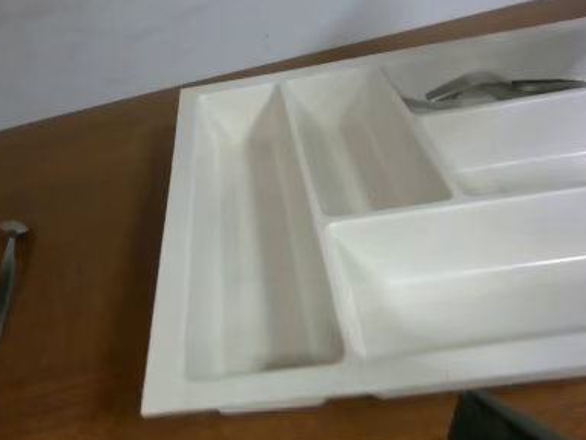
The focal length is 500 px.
To be in line with the metal spoon near 12,228, the fingertips should slide 6.9 in left.
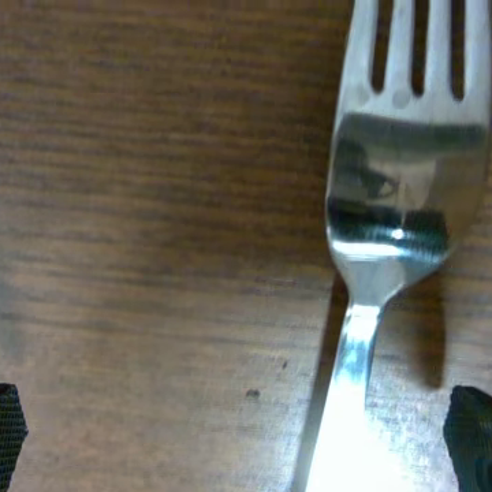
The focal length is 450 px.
To be in line with the fork, the fingertips should slide 1.3 in right.
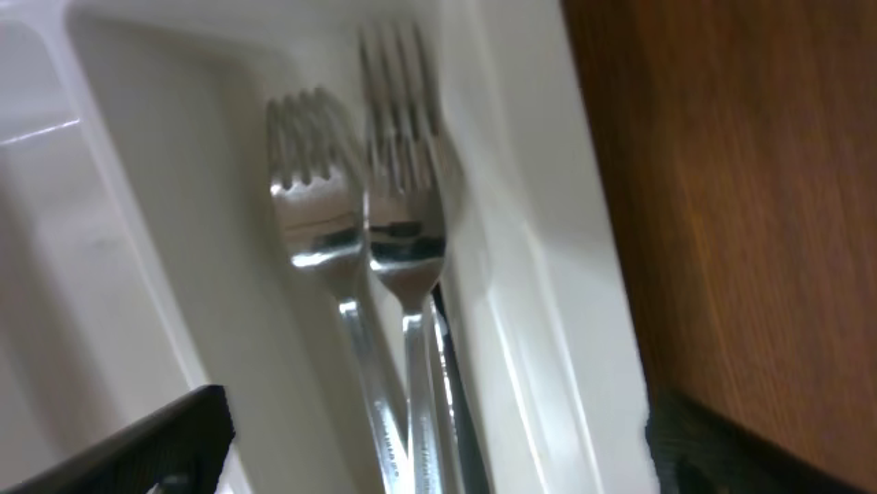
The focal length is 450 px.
To be in line with the metal handle near 376,382, the fingertips should slide 0.9 in left.
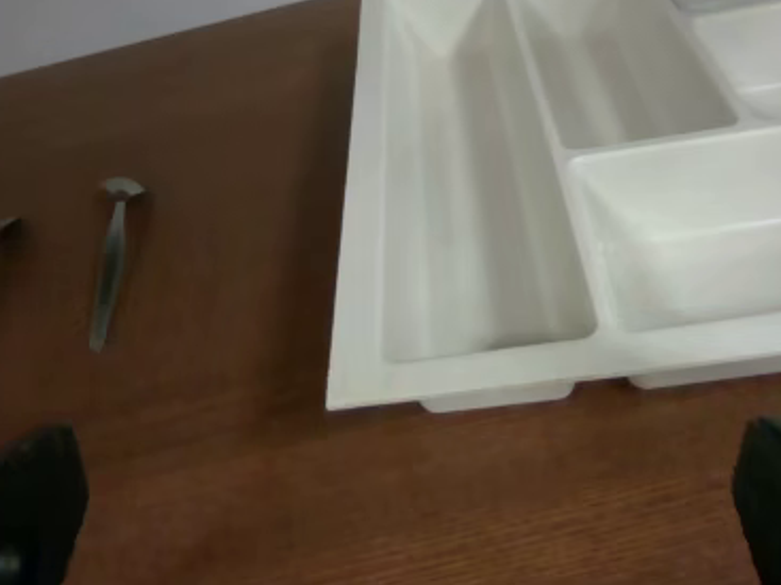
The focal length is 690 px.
To be in line with the metal spoon near 122,188, the fingertips should slide 6.9 in left.
